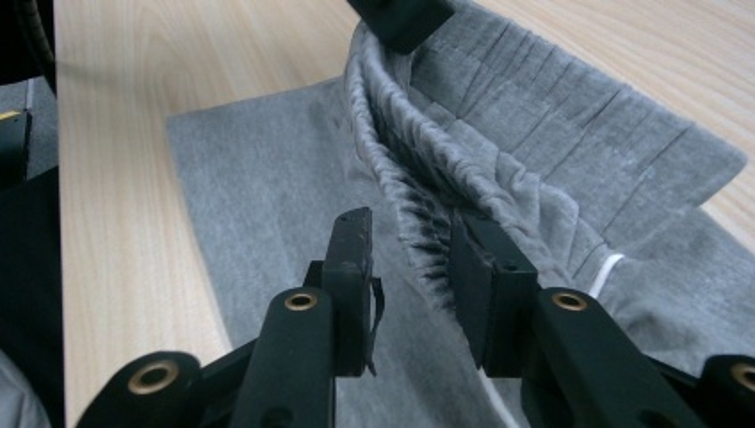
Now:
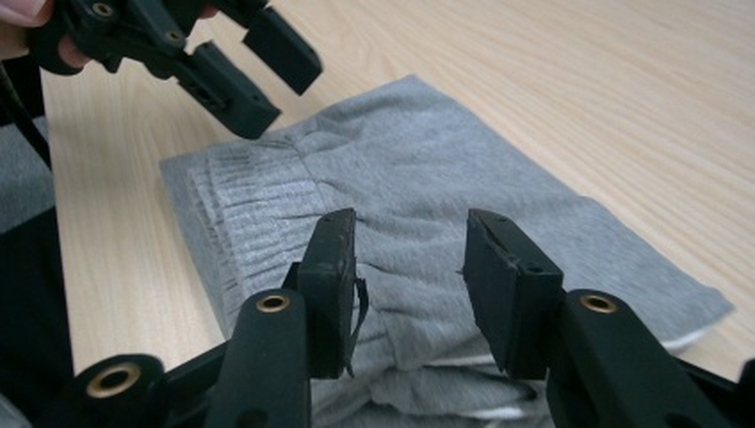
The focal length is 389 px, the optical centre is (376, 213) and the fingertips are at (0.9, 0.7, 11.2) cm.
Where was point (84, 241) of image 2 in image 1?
[84, 203]
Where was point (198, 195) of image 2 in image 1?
[206, 161]
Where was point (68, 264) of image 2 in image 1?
[66, 228]
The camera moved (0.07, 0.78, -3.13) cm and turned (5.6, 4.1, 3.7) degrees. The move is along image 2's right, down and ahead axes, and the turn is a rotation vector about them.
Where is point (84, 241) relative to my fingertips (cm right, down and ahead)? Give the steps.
In image 1: (84, 203)
Lens distortion: small
With the camera's turn undone = (84, 203) rotated by (-5.6, -4.1, -3.7) degrees = (38, 263)
Shift in x = 38 - 84 = -46 px
Pixels from centre = 38 - 376 = -338 px
Depth = (focal length * move right - pixels from centre * move ahead) / shift = (389 * 0.07 - (-338) * (-3.13)) / (-46) = (27.23 - 1057.94) / (-46) = -1030.71 / (-46) = 22.4 cm
Right of the camera: about -17.0 cm
Down from the camera: about 1.6 cm
From the fingertips = (right, down, depth) - fingertips = (-17.0, 1.6, 22.4) - (0.9, 0.7, 11.2) = (-17.9, 0.9, 11.2) cm
Between the fingers? no
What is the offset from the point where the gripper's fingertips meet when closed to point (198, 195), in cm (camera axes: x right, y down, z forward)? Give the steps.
In image 1: (206, 161)
Lens distortion: small
With the camera's turn undone = (206, 161) rotated by (-5.6, -4.1, -3.7) degrees = (171, 210)
Shift in x = 171 - 198 = -27 px
Pixels from centre = 171 - 376 = -205 px
Depth = (focal length * move right - pixels from centre * move ahead) / shift = (389 * 0.07 - (-205) * (-3.13)) / (-27) = (27.23 - 641.65) / (-27) = -614.42 / (-27) = 22.8 cm
Right of the camera = (x - centre x) * depth / focal length = (198 - 376) * 22.8 / 389 = -10.4 cm
Down from the camera = (y - centre y) * depth / focal length = (195 - 213) * 22.8 / 389 = -1.1 cm
From the fingertips = (right, down, depth) - fingertips = (-10.4, -1.1, 22.8) - (0.9, 0.7, 11.2) = (-11.3, -1.8, 11.6) cm
Between the fingers? no
